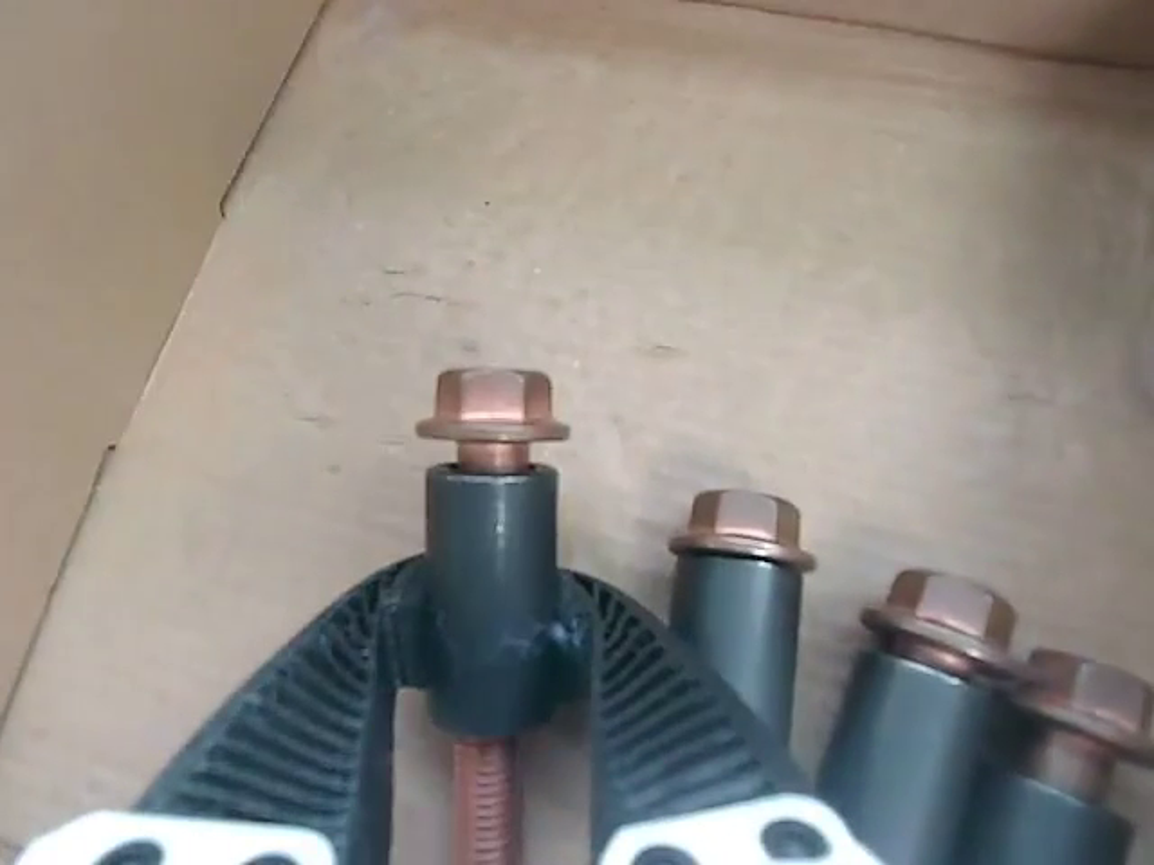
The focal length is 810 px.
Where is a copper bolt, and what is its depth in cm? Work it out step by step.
Position in the image: (1095, 707)
Opposite edges: (1063, 790), (1106, 666)
Span in pixels = sqrt((1106 - 1063)^2 + (790 - 666)^2) = 131 px
True span ≈ 1.8 cm
Distance from the camera = focal length * true span / span in pixels = 810 * 1.8 / 131 = 11.1 cm
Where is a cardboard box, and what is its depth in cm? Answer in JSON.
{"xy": [823, 262], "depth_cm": 15.4}
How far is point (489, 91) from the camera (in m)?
0.178
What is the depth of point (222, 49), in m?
0.173
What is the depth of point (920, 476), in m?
0.140
